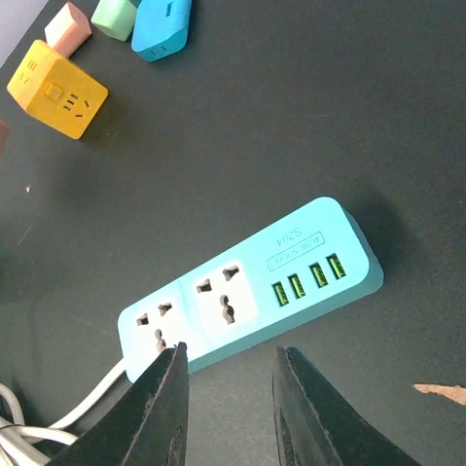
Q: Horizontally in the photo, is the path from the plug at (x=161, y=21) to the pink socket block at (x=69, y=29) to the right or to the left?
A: left
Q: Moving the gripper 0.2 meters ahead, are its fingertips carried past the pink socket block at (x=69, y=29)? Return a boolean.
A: false
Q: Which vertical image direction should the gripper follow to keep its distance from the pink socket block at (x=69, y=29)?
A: down
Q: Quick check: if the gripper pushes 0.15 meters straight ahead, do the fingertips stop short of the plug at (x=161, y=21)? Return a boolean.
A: true
